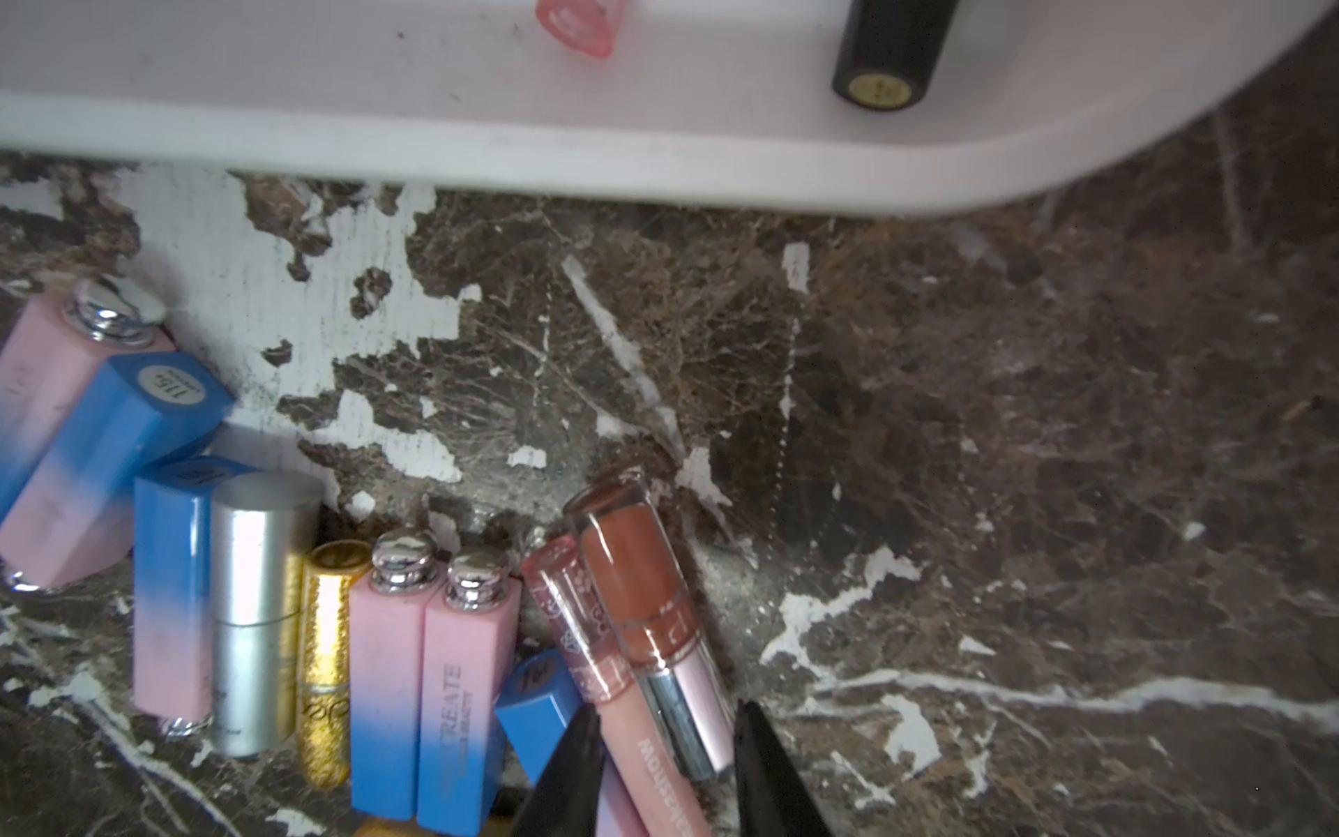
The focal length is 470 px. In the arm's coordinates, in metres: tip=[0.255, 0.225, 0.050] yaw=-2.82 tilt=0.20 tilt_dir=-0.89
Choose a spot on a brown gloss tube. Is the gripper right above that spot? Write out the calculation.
Brown gloss tube: at (637, 579)
Going straight down, the gripper lands at: (674, 607)
Error right in the picture ≈ -0.010 m
Error up in the picture ≈ 0.008 m
Picture right, in the arm's axes = (cos(yaw), sin(yaw)) = (cos(-2.82), sin(-2.82)) = (-0.949, -0.316)
Picture up, in the arm's axes = (-sin(yaw), cos(yaw)) = (0.316, -0.949)
Move = error right * picture right + error up * picture up = -0.010 * (-0.949, -0.316) + 0.008 * (0.316, -0.949) = (0.012, -0.004) m
Goal = tip + move = (0.255, 0.225) + (0.012, -0.004) = (0.267, 0.221) m
Distance to move = sqrt(0.012^2 + (-0.004)^2) = 0.013 m
Lined up (within 0.02 m)? 0.013 < 0.02, so yes
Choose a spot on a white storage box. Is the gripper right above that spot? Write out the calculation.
White storage box: at (653, 159)
Going straight down, the gripper lands at: (674, 607)
Error right in the picture ≈ -0.001 m
Error up in the picture ≈ 0.086 m
Picture right, in the arm's axes = (cos(yaw), sin(yaw)) = (cos(-2.82), sin(-2.82)) = (-0.949, -0.316)
Picture up, in the arm's axes = (-sin(yaw), cos(yaw)) = (0.316, -0.949)
Move = error right * picture right + error up * picture up = -0.001 * (-0.949, -0.316) + 0.086 * (0.316, -0.949) = (0.028, -0.081) m
Goal = tip + move = (0.255, 0.225) + (0.028, -0.081) = (0.283, 0.144) m
Distance to move = sqrt(0.028^2 + (-0.081)^2) = 0.086 m
Lined up (within 0.02 m)? 0.086 >= 0.02, so no
